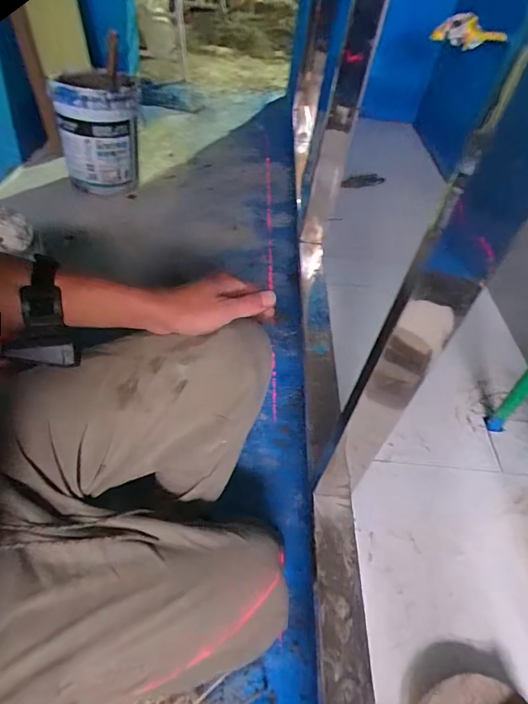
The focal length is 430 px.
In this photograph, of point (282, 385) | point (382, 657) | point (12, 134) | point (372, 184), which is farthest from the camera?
point (12, 134)

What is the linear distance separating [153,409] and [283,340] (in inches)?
29.74

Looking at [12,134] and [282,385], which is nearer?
[282,385]

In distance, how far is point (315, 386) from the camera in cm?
83.3

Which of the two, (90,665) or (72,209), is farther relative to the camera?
(72,209)

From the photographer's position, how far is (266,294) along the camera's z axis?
485mm

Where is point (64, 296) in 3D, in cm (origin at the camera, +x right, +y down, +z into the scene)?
(-20.4, -5.7, 43.5)

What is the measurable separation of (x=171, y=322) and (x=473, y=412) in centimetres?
65.2

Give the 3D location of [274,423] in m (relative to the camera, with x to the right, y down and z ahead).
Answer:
(0.026, 0.171, 1.027)

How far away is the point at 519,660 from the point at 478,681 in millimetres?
105

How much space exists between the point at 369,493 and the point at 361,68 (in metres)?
1.198

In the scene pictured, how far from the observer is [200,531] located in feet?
1.915

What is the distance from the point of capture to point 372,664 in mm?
529

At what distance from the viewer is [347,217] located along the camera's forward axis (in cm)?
151.4

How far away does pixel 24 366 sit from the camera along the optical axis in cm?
46.1

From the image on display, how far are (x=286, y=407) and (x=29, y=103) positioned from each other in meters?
1.685

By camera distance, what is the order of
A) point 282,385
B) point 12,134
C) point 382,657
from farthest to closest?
point 12,134, point 282,385, point 382,657

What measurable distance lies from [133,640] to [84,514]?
5.94 inches

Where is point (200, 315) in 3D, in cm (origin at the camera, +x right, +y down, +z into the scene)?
(-6.8, -3.8, 45.2)

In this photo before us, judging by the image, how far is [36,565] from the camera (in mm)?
493

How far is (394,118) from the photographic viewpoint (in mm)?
1990

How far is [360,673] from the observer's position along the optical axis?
51.2cm

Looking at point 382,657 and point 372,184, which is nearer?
point 382,657
